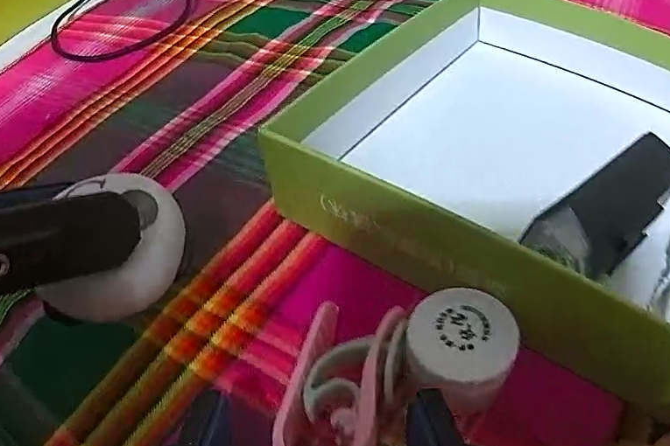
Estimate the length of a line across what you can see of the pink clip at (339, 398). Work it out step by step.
Actual size ≈ 2.1 cm
Edge pixels: (287, 387), (380, 408)
Apparent size = √((380 - 287)² + (408 - 387)²) = 95 px
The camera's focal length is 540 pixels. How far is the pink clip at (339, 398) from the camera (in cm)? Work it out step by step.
Distance from the camera = focal length × actual size / apparent size = 540 × 2.1 / 95 = 11.9 cm
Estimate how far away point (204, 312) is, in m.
0.157
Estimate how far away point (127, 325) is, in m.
0.157
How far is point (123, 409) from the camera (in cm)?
13.9
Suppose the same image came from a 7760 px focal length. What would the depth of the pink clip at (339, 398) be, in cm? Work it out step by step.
Distance from the camera = focal length × actual size / apparent size = 7760 × 2.1 / 95 = 171.5 cm
